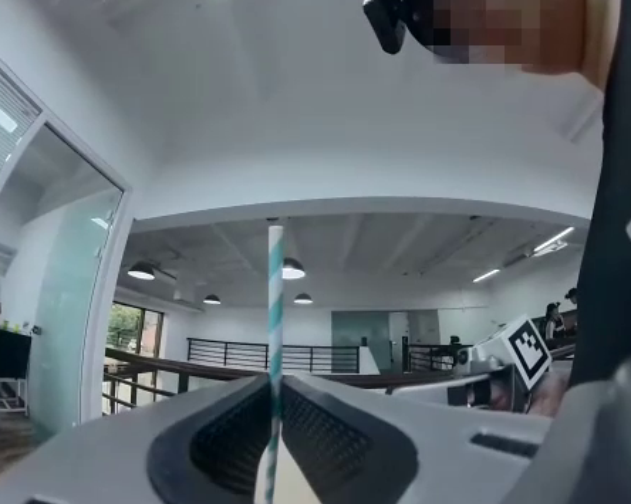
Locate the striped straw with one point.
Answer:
(276, 327)

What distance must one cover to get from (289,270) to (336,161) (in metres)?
1.789

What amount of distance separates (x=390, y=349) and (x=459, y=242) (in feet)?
12.843

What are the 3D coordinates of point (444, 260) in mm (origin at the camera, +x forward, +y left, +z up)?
(6216, -3887, -190)

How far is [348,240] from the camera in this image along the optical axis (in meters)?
5.421

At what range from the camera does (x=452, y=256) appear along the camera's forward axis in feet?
21.508

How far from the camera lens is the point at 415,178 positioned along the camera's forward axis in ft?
5.265

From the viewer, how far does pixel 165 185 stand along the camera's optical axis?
1.657 m

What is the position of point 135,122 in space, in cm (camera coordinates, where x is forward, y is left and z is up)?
(140.1, 154.9, 124.5)

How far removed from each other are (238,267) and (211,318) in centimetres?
217.4

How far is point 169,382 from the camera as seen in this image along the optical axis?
4.800m

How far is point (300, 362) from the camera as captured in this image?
638.9cm

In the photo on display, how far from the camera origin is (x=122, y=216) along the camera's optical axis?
53.36 inches

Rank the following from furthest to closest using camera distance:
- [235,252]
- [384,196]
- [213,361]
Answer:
[213,361], [235,252], [384,196]

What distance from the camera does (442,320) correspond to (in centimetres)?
694.8

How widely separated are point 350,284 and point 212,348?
5061mm

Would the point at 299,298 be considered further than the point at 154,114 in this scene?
Yes

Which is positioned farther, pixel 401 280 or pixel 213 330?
pixel 401 280
